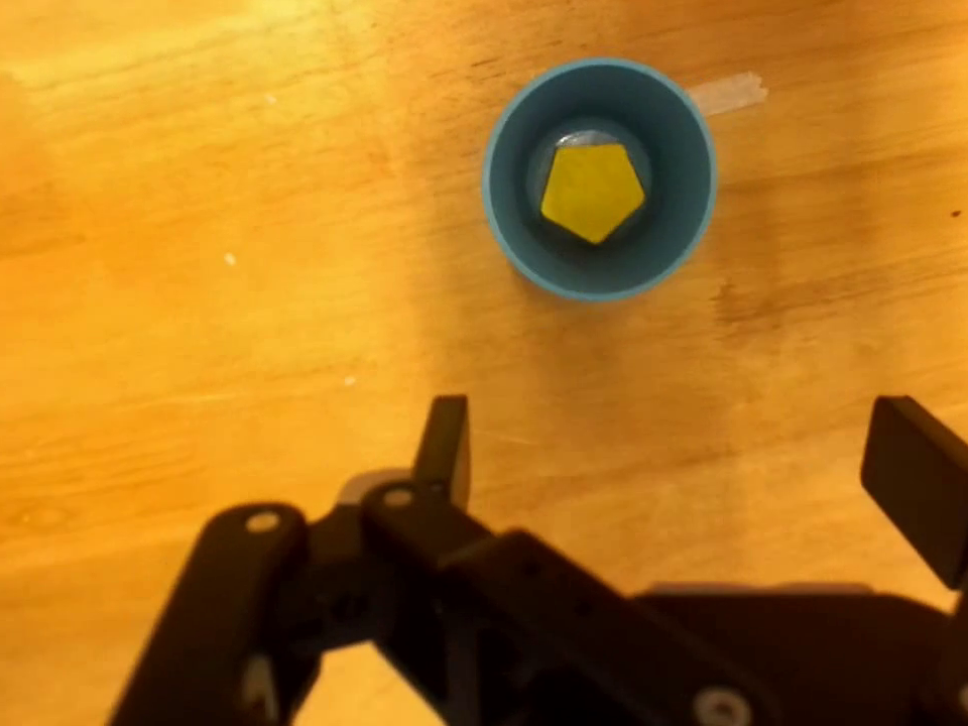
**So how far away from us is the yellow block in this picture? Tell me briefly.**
Estimated at 31.9cm.

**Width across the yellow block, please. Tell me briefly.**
Approximately 4.1cm.

